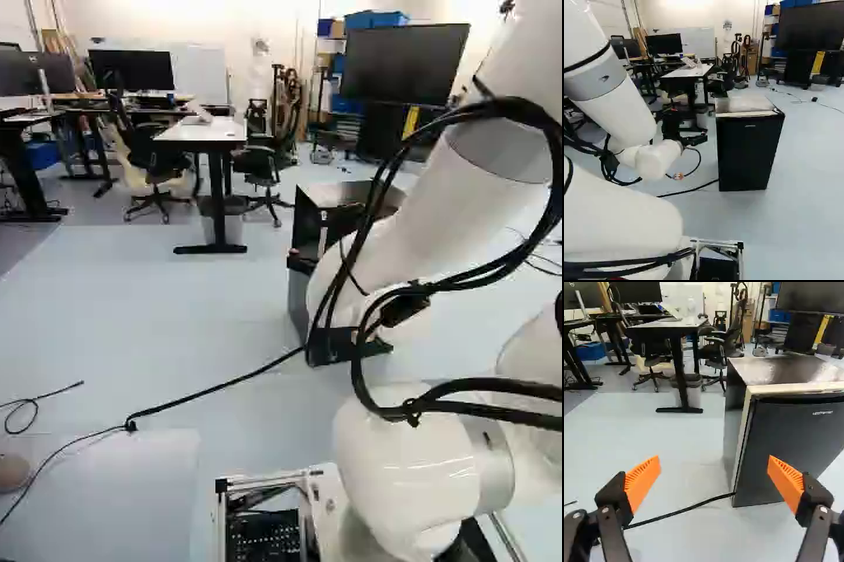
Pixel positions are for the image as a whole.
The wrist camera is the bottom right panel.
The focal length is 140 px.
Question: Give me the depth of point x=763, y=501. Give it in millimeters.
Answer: 831 millimeters

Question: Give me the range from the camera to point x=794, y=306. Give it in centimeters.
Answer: 308.9 centimeters

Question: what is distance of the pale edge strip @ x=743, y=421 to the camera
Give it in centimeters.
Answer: 50.2 centimeters

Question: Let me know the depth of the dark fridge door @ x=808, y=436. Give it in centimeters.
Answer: 48.5 centimeters

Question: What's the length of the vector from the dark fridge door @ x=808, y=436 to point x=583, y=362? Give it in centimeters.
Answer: 507.2 centimeters

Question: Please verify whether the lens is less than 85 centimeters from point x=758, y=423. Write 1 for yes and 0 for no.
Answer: 1

